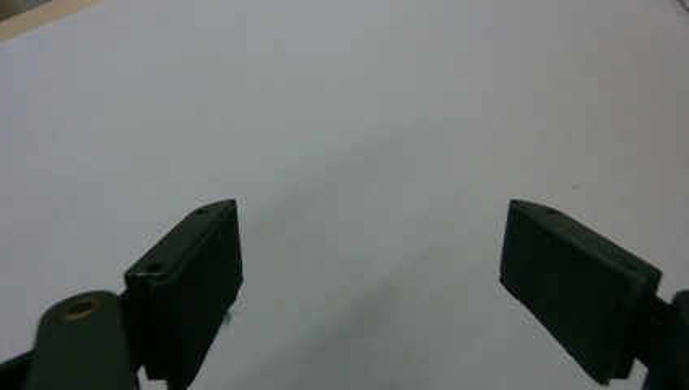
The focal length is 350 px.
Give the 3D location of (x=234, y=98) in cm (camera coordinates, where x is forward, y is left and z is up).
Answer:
(22.9, 7.1, 6.3)

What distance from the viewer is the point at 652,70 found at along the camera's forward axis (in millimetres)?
199

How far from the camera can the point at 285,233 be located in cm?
17.3

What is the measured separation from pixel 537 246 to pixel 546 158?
0.379ft

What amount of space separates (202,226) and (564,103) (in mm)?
201

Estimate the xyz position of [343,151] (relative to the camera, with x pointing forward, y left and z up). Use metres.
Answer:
(0.195, 0.001, 0.024)

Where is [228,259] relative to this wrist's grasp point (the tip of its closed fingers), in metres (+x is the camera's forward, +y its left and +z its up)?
(-0.022, 0.040, -0.009)

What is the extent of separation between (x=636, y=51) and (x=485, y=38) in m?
0.09

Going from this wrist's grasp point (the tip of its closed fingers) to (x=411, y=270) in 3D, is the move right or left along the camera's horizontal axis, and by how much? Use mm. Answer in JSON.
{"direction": "right", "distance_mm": 20}

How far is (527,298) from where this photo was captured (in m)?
0.09

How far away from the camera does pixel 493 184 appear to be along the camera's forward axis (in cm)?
17.3

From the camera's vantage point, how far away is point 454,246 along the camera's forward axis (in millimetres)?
159

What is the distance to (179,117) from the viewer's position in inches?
8.89

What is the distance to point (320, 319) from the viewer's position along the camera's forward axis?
150 mm

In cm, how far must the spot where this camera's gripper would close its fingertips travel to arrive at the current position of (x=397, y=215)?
5.9

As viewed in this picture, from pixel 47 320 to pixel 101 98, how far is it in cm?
23.9

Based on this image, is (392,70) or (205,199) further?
(392,70)

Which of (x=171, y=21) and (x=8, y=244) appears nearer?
(x=8, y=244)

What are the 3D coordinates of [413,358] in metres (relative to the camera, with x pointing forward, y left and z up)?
(0.138, -0.027, -0.064)

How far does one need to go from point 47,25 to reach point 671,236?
18.48 inches

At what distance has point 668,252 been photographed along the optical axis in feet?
0.48

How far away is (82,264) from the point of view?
0.584 feet

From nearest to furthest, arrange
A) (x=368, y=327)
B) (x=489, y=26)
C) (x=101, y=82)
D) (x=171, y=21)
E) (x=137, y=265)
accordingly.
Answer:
1. (x=137, y=265)
2. (x=368, y=327)
3. (x=489, y=26)
4. (x=101, y=82)
5. (x=171, y=21)

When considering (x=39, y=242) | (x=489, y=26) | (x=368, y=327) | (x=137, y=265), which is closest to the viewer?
(x=137, y=265)

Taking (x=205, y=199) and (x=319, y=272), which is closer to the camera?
(x=319, y=272)

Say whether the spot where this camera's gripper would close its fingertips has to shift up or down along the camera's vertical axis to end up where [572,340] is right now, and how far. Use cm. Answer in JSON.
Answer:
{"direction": "down", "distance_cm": 2.3}

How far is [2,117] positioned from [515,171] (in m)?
0.34
